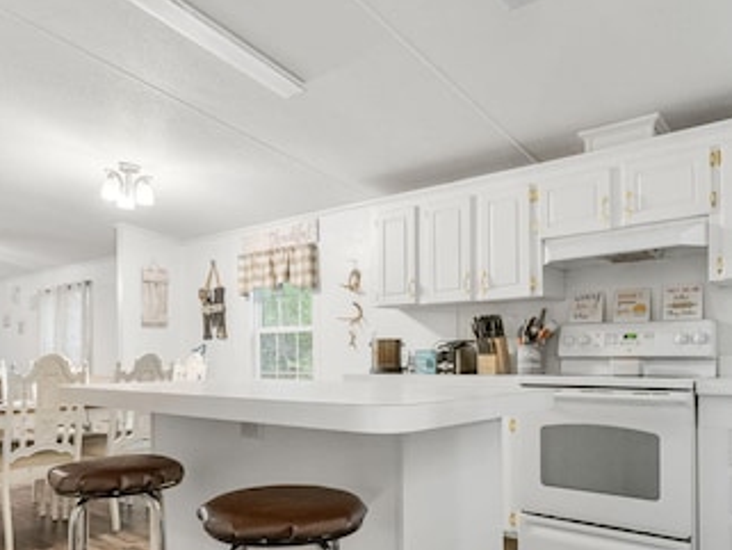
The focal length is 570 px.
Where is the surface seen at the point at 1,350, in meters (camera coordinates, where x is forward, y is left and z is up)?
(8.72, 5.64, -1.21)

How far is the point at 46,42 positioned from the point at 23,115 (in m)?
0.91

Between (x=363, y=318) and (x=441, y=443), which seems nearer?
(x=441, y=443)

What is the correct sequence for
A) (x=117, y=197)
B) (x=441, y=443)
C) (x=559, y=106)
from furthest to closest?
(x=117, y=197), (x=559, y=106), (x=441, y=443)

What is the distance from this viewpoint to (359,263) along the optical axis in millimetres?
4583

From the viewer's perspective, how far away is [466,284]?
3.51m

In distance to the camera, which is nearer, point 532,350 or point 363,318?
point 532,350

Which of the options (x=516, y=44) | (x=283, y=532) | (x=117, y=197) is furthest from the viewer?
(x=117, y=197)

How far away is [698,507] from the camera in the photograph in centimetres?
240

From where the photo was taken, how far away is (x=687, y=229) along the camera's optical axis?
108 inches

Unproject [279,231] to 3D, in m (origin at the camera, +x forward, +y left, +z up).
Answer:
(5.12, 0.76, 0.34)

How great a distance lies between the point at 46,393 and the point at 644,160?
3.44 m

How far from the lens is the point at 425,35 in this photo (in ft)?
8.31

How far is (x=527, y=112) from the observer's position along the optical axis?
3121 millimetres

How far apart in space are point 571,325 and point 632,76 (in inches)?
52.6

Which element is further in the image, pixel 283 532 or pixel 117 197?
pixel 117 197

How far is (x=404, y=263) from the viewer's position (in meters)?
3.79

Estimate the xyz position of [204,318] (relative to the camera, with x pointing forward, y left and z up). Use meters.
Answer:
(5.75, 1.63, -0.47)

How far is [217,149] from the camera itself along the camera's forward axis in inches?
149

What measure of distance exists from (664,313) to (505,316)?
93 cm

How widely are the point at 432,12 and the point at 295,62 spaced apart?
695 mm

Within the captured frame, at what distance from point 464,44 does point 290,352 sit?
3.17 meters

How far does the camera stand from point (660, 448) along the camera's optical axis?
2.47 m
